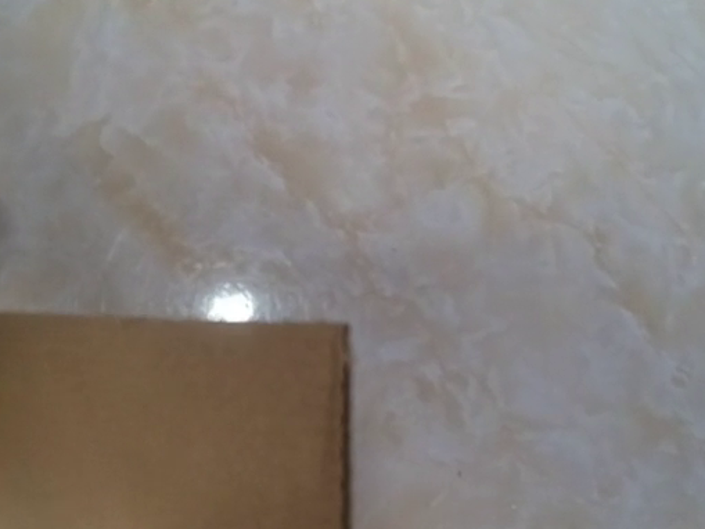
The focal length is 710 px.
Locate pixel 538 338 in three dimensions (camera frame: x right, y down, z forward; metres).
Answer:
(0.068, 0.027, 0.254)

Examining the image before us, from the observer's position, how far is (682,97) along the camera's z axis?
29.0 cm

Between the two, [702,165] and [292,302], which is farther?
[702,165]

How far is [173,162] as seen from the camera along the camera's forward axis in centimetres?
25.0

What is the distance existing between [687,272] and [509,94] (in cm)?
10.2

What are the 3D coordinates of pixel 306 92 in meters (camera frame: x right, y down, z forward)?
(-0.017, -0.066, 0.265)

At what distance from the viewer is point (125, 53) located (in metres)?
0.26

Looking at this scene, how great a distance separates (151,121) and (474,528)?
18.6 cm

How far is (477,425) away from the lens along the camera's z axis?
243 millimetres

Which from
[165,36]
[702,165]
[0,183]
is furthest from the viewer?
[702,165]

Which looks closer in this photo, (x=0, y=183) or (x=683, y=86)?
(x=0, y=183)

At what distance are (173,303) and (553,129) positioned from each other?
0.16 m

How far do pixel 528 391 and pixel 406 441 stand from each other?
0.05 m

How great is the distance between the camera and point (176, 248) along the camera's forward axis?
0.798 feet

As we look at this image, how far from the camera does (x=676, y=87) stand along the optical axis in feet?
0.95

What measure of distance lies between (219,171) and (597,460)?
17.4cm

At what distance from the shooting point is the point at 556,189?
27.0cm

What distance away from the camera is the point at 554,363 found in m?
0.25

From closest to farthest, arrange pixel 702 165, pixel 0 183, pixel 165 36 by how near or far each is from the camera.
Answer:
pixel 0 183
pixel 165 36
pixel 702 165

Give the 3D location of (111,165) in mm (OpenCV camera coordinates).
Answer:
(-87, -36, 247)

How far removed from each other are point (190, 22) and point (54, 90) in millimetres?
59

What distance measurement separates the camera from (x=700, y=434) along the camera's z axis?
0.25 m

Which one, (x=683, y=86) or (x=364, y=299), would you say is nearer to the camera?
(x=364, y=299)
